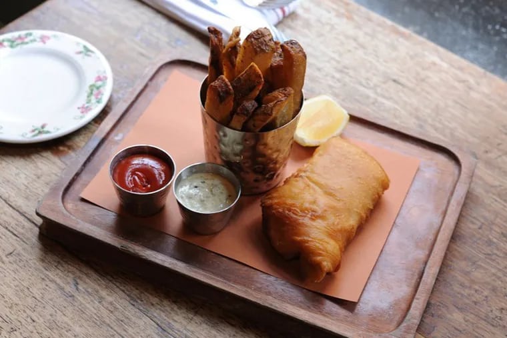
Estimate the real-world distance between point [35, 91] and the orange paper liner at [246, 220]. [centimeters] Digits only. 27.0
Please tell me whether the lemon wedge or the french fry at [291, 71] is farther from the camera. lemon wedge
Assess if the metal fry cup at [249, 150] is at a larger distance from the camera than point [303, 35]. (yes/no) No.
Is distance camera to the orange paper liner smaller than 190 cm? (yes/no) Yes.
